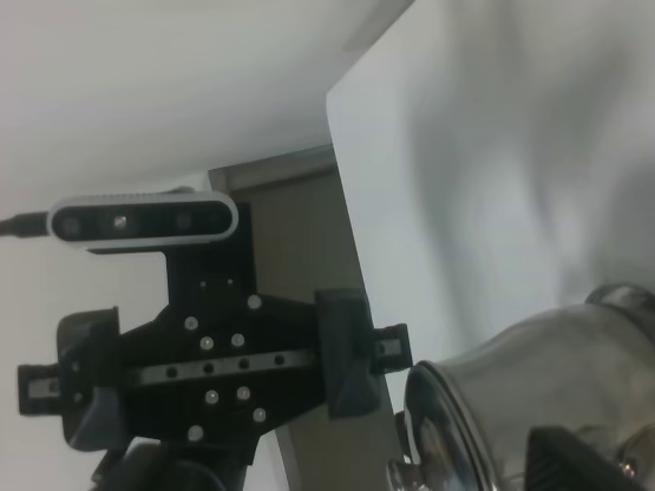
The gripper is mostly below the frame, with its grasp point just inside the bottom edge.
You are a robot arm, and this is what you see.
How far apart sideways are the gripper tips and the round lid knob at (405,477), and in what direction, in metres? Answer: Relative to the jaws, the side-to-side position of the round lid knob at (405,477) is 0.025 metres right.
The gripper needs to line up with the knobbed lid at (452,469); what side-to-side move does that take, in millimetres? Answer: Measured sideways from the fingers, the position of the knobbed lid at (452,469) is 39 millimetres right.
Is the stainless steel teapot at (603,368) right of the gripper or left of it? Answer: Horizontally, the stainless steel teapot at (603,368) is offset from the gripper to the right.
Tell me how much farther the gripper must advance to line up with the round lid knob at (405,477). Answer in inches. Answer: Only counting the approach direction, the round lid knob at (405,477) is forward of the fingertip plane by 4.2 inches.
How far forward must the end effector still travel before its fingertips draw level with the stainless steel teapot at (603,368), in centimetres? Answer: The axial distance from the jaws to the stainless steel teapot at (603,368) is 11.2 centimetres.
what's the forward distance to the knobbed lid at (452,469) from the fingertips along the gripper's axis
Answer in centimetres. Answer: Projected onto the approach axis, the distance from the fingertips to the knobbed lid at (452,469) comes to 9.4 centimetres.
